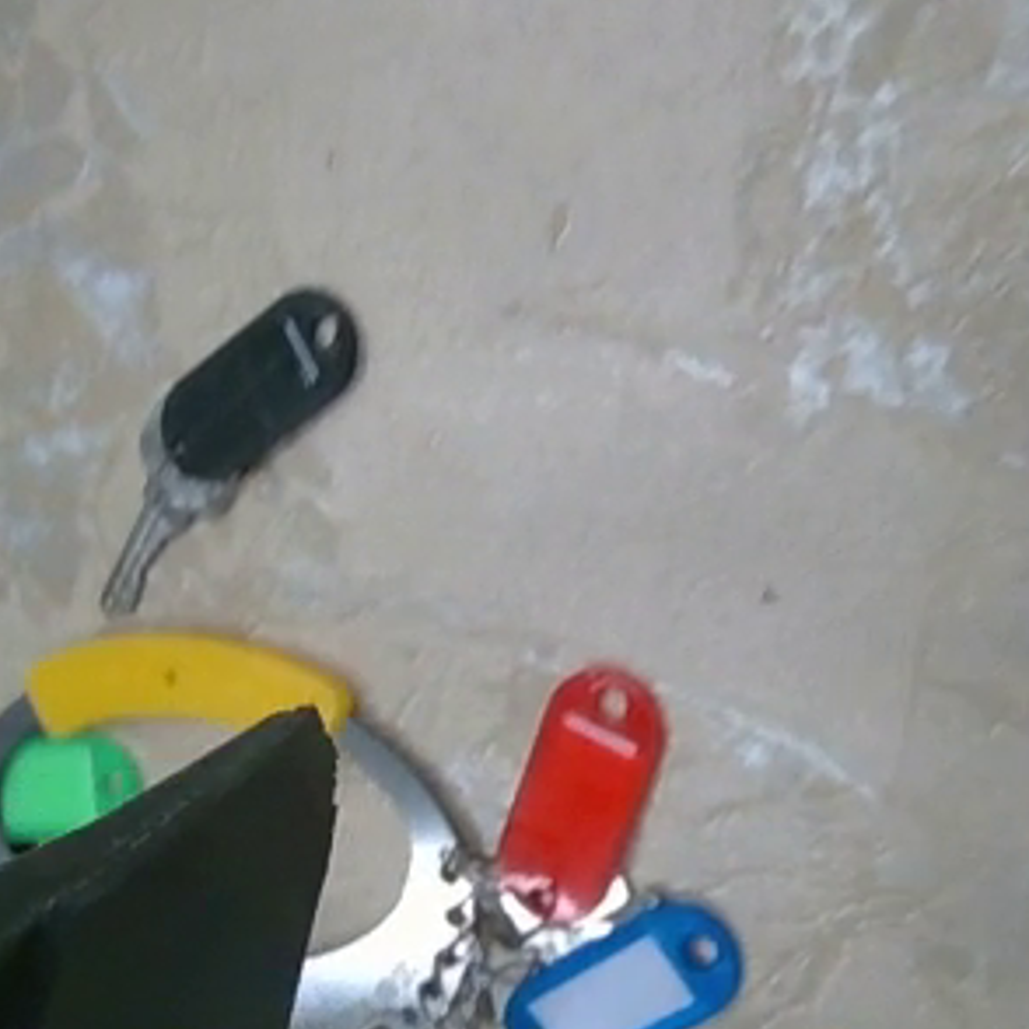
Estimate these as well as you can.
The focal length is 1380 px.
Estimate the red key at 596,757's real width, not how big it looks in the image.
Answer: About 2.2cm.
the green key at 61,778 or the blue key at 596,1006 nearer to camera
Answer: The blue key.
Measure how far the red key at 596,757 and the green key at 61,778 are from each other.
Answer: About 13.0cm.
